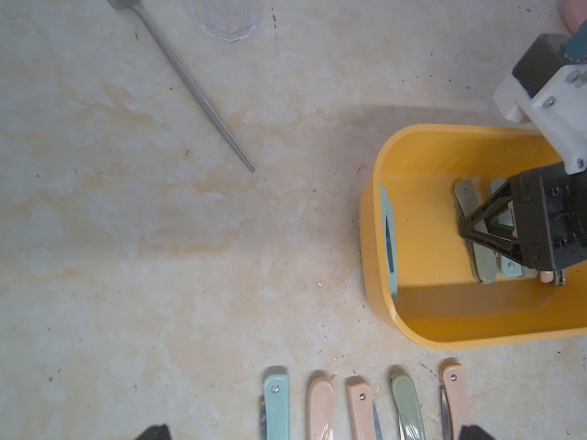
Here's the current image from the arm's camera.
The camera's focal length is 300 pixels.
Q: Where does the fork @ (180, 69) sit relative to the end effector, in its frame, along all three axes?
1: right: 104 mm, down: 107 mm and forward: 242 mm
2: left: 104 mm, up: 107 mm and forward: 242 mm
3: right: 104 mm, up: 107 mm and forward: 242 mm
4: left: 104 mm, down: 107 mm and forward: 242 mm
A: 2: left: 104 mm, up: 107 mm and forward: 242 mm
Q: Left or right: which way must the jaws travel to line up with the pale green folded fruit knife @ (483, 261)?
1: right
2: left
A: 1: right
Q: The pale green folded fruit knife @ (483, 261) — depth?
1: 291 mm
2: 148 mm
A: 1: 291 mm
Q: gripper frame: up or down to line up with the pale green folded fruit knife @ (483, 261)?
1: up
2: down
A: 2: down
